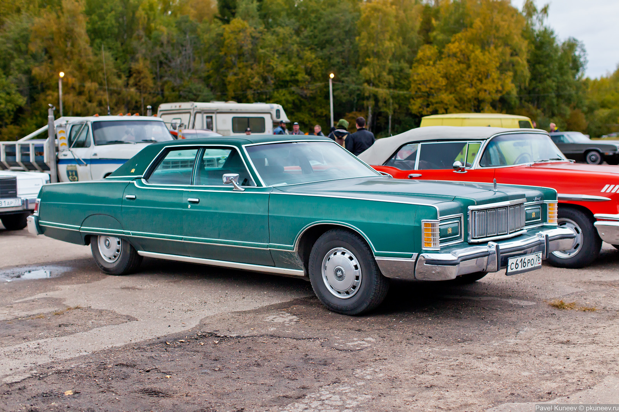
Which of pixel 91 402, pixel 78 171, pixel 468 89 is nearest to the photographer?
pixel 91 402

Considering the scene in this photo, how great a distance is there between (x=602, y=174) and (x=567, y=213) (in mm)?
558

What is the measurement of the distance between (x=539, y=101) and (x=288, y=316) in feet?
200

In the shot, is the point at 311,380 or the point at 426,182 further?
the point at 426,182

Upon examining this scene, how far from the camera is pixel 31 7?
60688 mm

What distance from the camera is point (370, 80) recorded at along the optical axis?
58.6 metres

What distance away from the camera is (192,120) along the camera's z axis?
23.0 metres

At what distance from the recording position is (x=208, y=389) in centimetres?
368

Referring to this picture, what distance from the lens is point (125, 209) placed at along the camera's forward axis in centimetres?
670

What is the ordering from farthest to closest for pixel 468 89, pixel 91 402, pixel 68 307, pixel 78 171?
pixel 468 89 > pixel 78 171 > pixel 68 307 > pixel 91 402

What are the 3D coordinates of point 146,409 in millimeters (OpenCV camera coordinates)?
(-888, 1113, 3414)

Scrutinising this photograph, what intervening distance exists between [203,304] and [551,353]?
118 inches

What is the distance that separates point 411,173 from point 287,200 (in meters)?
3.25

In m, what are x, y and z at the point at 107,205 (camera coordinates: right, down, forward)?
(-2.21, -0.01, 6.86)

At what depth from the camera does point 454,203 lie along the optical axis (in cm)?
484

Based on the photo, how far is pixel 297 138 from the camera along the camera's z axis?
641 cm

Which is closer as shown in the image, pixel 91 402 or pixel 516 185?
pixel 91 402

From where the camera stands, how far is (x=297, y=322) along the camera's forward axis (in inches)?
199

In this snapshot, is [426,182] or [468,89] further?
[468,89]

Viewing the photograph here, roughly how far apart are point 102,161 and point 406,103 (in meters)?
48.9

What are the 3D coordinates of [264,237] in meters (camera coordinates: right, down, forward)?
(-0.40, 0.28, 5.59)

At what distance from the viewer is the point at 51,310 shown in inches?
219

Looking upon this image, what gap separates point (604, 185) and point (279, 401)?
16.2ft
